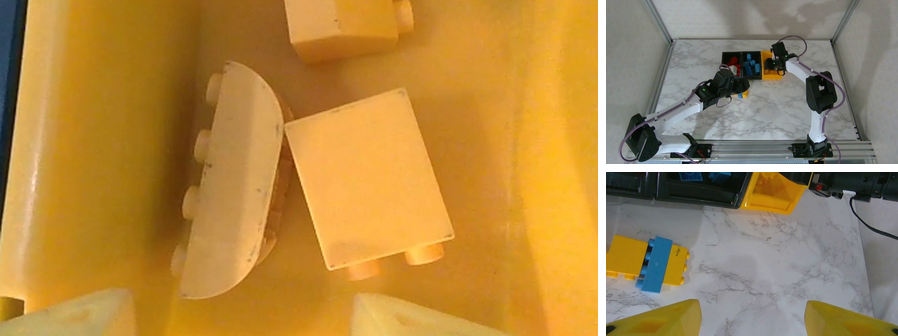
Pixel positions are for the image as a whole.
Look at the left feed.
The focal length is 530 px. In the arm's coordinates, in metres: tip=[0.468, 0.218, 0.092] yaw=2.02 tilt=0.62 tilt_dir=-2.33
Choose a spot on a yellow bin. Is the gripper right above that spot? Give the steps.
Yellow bin: at (99, 58)
Where the gripper would land: (301, 266)
Offset right in the picture: about -0.034 m
Offset up in the picture: about 0.051 m
Picture right, in the arm's axes = (cos(yaw), sin(yaw)) = (cos(2.02), sin(2.02)) = (-0.434, 0.901)
Picture up, in the arm's axes = (-sin(yaw), cos(yaw)) = (-0.901, -0.434)
Move = offset right * picture right + offset up * picture up = -0.034 * (-0.434, 0.901) + 0.051 * (-0.901, -0.434) = (-0.031, -0.053) m
Target = tip + move = (0.468, 0.218) + (-0.031, -0.053) = (0.437, 0.165) m
Length of the move = sqrt((-0.031)^2 + (-0.053)^2) = 0.061 m
Lined up (within 0.02 m)? 0.061 >= 0.02, so no
